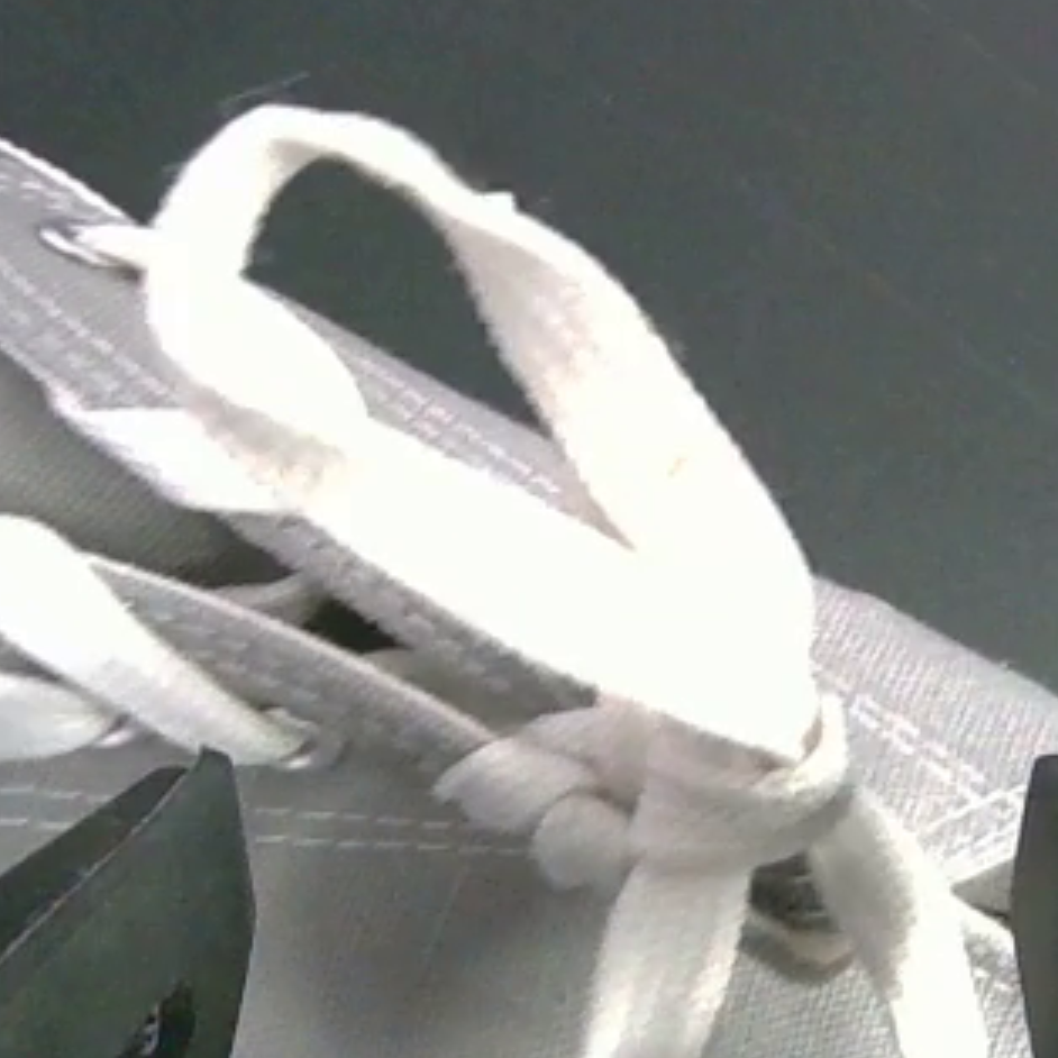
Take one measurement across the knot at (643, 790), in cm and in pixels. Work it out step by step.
True size ≈ 1.3 cm
Opposite edges: (642, 711), (644, 863)
Size in pixels = sqrt((644 - 642)^2 + (863 - 711)^2) = 152 px
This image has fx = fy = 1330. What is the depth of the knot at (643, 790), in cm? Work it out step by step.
Depth = focal length * true size / size in pixels = 1330 * 1.3 / 152 = 11.4 cm
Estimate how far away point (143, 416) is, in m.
0.12
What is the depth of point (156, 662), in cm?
10.9
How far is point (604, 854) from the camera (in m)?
0.12
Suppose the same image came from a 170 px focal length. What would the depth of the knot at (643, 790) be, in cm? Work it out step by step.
Depth = focal length * true size / size in pixels = 170 * 1.3 / 152 = 1.5 cm
